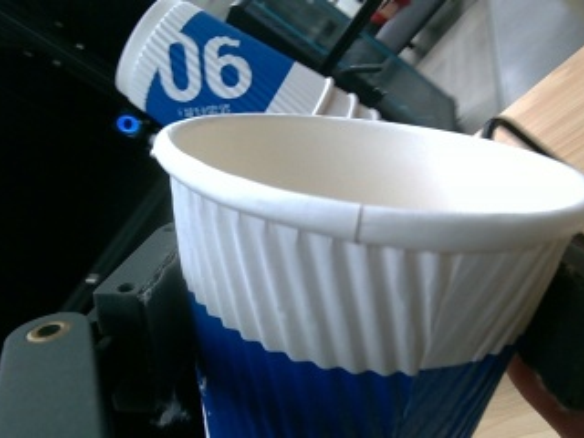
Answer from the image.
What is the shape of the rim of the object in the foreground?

Round

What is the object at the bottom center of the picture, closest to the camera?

A paper cup

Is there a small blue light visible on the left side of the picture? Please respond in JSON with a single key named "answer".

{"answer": "yes"}

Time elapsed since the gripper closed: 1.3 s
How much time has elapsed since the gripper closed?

The elapsed time since the gripper closed is 1.3 s.

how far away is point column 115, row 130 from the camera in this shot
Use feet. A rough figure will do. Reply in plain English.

The camera sees point column 115, row 130 at a depth of 5ft.

